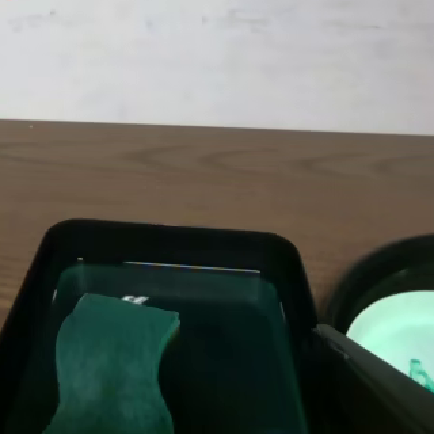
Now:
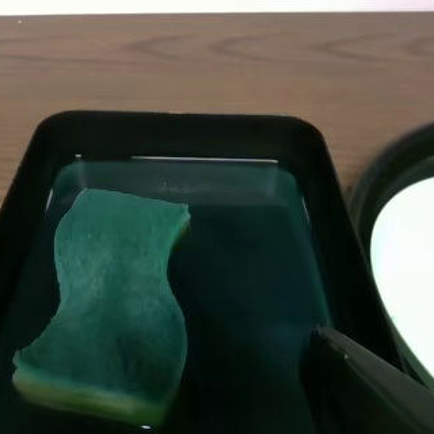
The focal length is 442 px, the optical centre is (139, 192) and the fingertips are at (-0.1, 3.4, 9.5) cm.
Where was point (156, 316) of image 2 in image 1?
[147, 419]
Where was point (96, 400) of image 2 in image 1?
out of view
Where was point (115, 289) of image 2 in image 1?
[110, 392]
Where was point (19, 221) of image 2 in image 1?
[25, 322]
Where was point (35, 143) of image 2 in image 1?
[44, 248]
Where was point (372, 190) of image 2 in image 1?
[344, 303]
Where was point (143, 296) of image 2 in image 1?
[135, 399]
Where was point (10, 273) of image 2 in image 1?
[13, 372]
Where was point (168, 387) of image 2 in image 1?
out of view
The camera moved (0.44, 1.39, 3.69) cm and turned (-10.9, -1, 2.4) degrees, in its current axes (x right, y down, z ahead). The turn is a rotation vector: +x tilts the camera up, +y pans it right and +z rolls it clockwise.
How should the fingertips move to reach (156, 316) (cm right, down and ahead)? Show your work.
Match in image 1: (147, 419)
Lens distortion: small
Corrected for the turn = (147, 419) rotated by (10.9, 1, -2.4) degrees = (161, 321)
Shift in x = 161 - 156 = 5 px, too small to triangulate
Estimated depth ~ 20.2 cm
Right of the camera = (x - centre x) * depth / focal length = (156 - 139) * 20.2 / 442 = 0.8 cm
Down from the camera = (y - centre y) * depth / focal length = (316 - 192) * 20.2 / 442 = 5.7 cm
From the fingertips = (right, down, depth) - fingertips = (0.8, 5.7, 20.2) - (-0.1, 3.4, 9.5) = (0.9, 2.3, 10.7) cm
Between the fingers? no
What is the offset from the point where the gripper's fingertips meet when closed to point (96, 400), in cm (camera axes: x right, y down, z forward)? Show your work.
Match in image 1: out of view, so can't triangulate
Estimated depth ~ 17.9 cm
Right of the camera = (x - centre x) * depth / focal length = (96 - 139) * 17.9 / 442 = -1.7 cm
Down from the camera = (y - centre y) * depth / focal length = (400 - 192) * 17.9 / 442 = 8.4 cm
From the fingertips = (right, down, depth) - fingertips = (-1.7, 8.4, 17.9) - (-0.1, 3.4, 9.5) = (-1.6, 5.0, 8.4) cm
Between the fingers? no
